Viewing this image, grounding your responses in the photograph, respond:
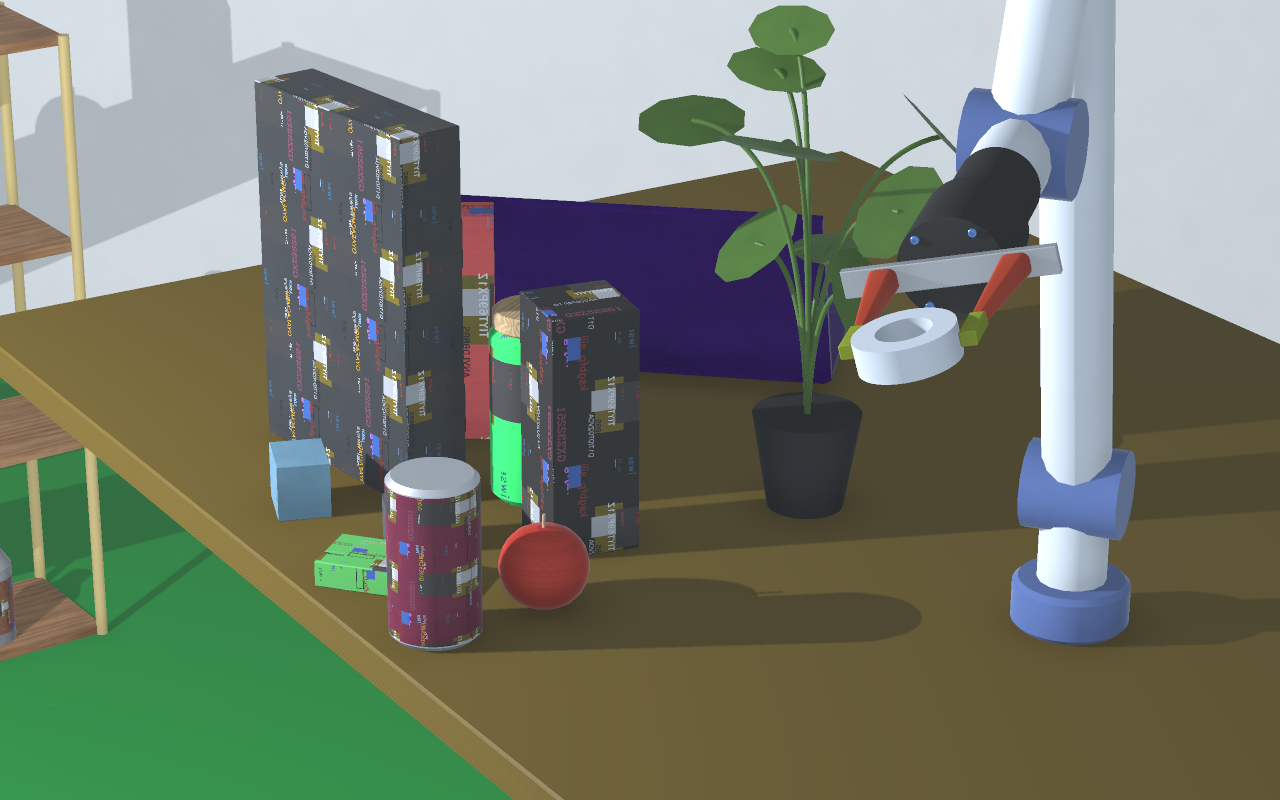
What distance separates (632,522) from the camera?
2377 millimetres

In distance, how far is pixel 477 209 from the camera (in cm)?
252.4

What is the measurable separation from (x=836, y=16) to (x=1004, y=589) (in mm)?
2404

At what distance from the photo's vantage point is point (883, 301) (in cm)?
179.7

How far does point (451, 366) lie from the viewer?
2.436 metres

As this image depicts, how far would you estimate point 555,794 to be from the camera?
6.690ft

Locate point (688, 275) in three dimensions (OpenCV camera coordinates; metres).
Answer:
(0.039, -0.101, 2.607)

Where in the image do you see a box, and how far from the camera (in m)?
(360, 273), 2.426 m

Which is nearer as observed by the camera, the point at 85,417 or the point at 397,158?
the point at 397,158

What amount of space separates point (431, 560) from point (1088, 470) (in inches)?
17.88

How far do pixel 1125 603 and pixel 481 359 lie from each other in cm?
58.5

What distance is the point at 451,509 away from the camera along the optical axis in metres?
2.185

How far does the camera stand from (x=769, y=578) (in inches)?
92.04

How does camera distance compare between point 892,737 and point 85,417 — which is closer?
point 892,737

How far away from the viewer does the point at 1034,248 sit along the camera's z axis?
179.3 centimetres

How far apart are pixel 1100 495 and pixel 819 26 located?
429 millimetres

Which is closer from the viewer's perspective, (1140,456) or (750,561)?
(750,561)

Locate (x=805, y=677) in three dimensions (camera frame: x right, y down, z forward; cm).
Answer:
(11.3, 19.0, 219.1)
